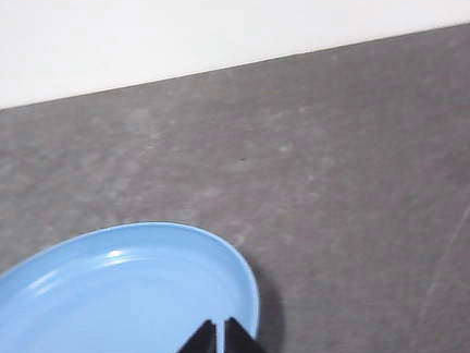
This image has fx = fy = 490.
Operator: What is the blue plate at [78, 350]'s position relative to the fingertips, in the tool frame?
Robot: Left 84 mm, down 109 mm, forward 142 mm.
